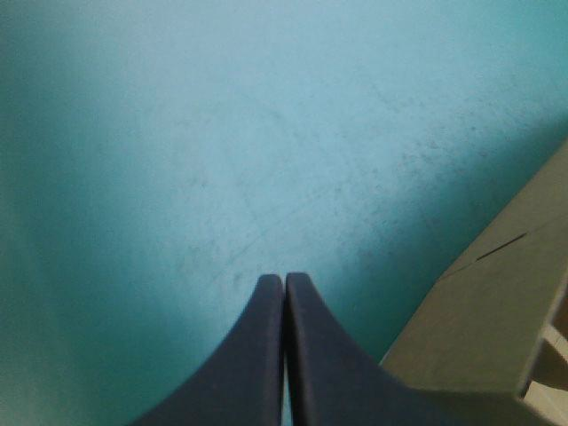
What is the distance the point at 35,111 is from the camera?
33.8 centimetres

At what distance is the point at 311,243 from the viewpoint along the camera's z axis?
1.150 feet

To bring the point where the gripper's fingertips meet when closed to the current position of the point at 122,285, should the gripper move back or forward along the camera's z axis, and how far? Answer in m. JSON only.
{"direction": "forward", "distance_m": 0.190}

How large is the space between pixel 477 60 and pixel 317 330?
0.44 m

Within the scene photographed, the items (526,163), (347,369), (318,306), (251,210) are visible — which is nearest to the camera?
(347,369)

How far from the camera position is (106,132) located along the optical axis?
0.34 metres

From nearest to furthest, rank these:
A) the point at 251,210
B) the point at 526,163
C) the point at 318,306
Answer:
the point at 318,306 → the point at 251,210 → the point at 526,163

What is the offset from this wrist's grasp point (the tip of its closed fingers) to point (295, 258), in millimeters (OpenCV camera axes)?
(10, 21, 224)

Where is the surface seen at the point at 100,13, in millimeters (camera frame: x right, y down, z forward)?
(-153, -151, 377)

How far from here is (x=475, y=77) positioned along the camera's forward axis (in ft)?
1.44

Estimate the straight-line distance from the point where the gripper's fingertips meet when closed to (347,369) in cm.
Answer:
4.8

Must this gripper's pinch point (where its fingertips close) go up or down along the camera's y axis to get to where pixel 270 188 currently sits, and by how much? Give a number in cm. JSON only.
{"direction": "up", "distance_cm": 3.4}

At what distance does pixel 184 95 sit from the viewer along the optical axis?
368 millimetres

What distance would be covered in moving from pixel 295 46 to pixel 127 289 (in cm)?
25.6

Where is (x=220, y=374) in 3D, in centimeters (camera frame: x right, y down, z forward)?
(-1.0, 3.0, 7.3)

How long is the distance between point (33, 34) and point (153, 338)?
10.25 inches

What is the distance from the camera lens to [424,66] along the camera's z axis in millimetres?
430

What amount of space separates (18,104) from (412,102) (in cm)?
33.3

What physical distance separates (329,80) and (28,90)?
0.25 m

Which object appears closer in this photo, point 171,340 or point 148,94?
point 171,340

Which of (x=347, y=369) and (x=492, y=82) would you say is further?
(x=492, y=82)

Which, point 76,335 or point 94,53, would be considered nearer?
point 76,335

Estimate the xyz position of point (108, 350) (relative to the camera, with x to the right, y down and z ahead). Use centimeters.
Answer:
(-11.5, 10.6, 29.6)

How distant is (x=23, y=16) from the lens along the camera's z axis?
36.2 cm

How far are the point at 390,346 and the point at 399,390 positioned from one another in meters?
0.29

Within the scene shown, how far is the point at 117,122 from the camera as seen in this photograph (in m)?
0.35

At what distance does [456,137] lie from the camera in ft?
1.35
